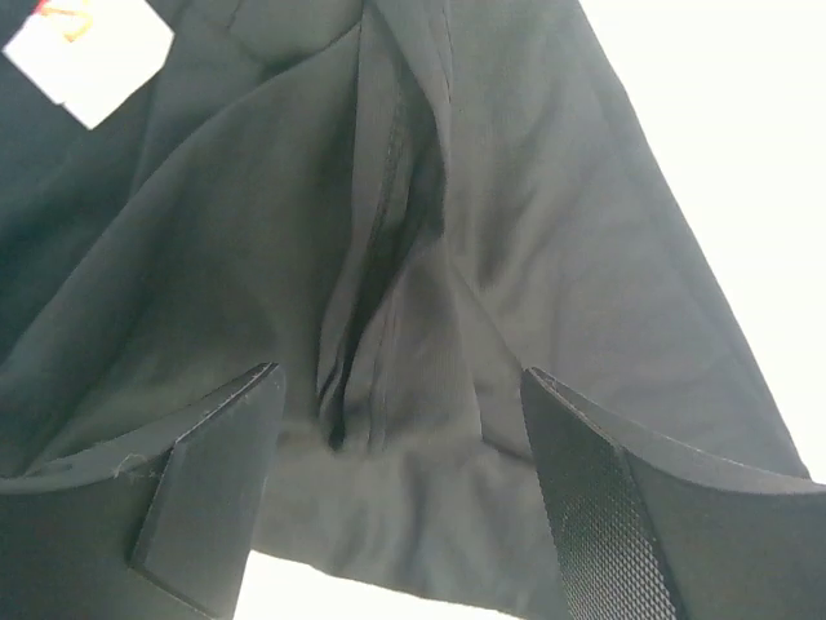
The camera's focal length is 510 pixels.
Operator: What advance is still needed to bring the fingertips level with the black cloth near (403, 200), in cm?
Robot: Around 5.4 centimeters forward.
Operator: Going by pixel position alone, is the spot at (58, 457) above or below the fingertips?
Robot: The spot at (58, 457) appears below the fingertips in the frame.
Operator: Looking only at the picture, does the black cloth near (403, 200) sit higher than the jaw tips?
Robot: Yes.
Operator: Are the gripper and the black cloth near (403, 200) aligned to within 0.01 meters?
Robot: no
